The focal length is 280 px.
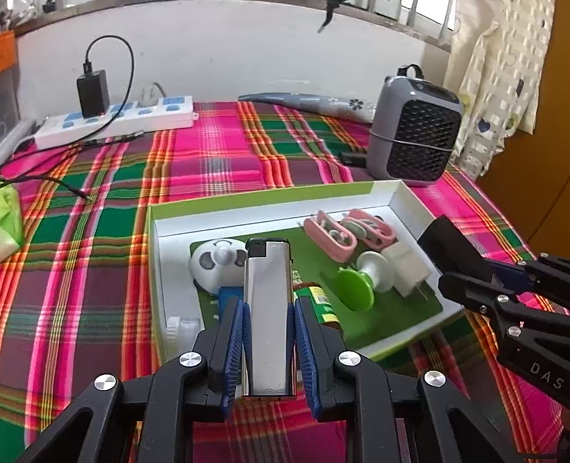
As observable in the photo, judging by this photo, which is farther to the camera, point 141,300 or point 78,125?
point 78,125

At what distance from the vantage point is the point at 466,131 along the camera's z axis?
0.567 m

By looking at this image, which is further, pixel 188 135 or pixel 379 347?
pixel 188 135

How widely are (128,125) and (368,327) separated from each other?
1.235 feet

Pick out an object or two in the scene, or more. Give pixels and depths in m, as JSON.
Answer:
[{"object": "silver lighter", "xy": [268, 315], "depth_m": 0.116}]

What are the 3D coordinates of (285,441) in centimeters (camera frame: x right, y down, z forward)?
(0.3, 11.8, 12.8)

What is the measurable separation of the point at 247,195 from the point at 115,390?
178 millimetres

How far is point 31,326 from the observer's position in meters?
0.135

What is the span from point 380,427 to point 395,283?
17.3cm

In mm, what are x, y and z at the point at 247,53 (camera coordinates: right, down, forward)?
(-72, -373, 506)

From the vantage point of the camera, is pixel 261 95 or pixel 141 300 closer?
pixel 141 300

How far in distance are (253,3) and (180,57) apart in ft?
0.614

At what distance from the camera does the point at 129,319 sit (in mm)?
162

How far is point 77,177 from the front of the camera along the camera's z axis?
25.8 cm

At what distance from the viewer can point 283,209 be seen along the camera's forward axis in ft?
0.792

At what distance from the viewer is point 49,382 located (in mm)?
114

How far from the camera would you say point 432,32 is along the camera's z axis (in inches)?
22.97

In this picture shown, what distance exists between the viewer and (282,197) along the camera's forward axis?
0.233 metres
